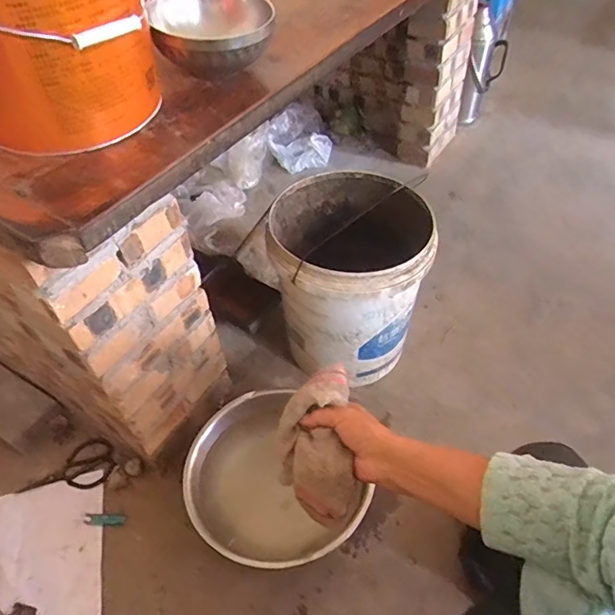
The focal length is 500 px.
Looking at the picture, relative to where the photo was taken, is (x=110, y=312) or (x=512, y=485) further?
(x=110, y=312)

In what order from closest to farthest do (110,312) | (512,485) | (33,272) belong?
1. (512,485)
2. (33,272)
3. (110,312)

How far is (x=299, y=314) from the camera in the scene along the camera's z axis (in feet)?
3.11

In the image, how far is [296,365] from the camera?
1.12 metres

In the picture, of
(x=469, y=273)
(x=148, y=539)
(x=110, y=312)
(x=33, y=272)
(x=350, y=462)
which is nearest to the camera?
(x=350, y=462)

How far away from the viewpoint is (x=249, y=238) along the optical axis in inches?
52.66

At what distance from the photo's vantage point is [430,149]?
1.60 metres

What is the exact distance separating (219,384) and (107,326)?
1.163 ft

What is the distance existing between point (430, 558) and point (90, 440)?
2.219 ft

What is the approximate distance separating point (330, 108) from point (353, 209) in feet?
3.06

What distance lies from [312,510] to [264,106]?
1.691 ft

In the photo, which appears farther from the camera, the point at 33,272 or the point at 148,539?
the point at 148,539

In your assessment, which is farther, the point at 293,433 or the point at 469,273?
the point at 469,273

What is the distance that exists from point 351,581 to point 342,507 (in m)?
0.42

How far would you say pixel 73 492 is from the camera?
0.92 m

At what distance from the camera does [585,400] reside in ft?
3.77

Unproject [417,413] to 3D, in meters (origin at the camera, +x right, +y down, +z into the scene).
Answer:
(0.225, 0.216, 1.018)

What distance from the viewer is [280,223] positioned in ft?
3.20

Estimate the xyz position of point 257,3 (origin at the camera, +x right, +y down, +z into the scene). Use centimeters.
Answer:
(-6.8, -41.6, 68.4)

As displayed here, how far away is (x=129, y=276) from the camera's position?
0.70 meters

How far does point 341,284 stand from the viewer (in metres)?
0.81

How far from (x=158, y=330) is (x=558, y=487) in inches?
23.44

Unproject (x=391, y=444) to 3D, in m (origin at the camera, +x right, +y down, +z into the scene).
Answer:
(0.083, 0.136, 0.497)
